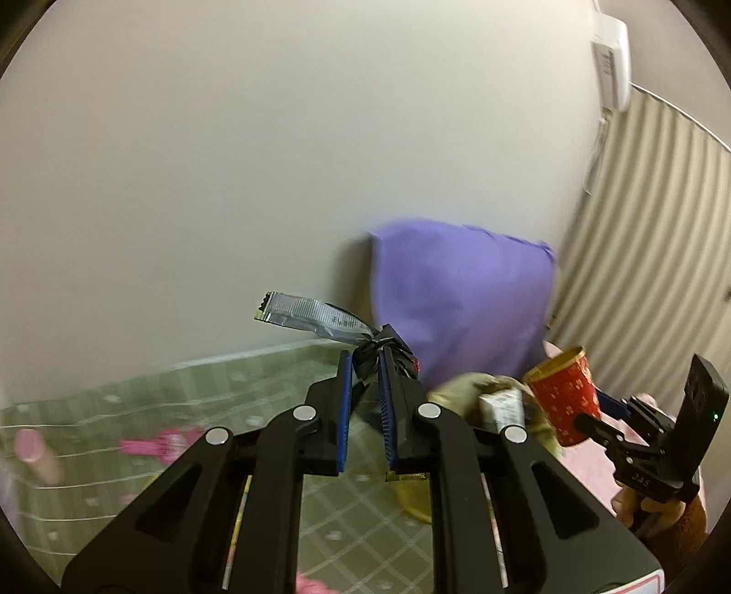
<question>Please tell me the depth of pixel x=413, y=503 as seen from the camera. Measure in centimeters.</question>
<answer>29.3 centimeters</answer>
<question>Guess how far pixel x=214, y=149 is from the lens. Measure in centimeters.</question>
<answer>21.2 centimeters</answer>
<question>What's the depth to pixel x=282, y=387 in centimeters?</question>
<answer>36.9 centimeters</answer>
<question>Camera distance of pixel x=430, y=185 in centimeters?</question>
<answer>42.6 centimeters</answer>
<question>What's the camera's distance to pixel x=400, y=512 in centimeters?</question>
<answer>29.6 centimeters</answer>
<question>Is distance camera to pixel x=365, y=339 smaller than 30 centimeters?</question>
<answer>yep</answer>
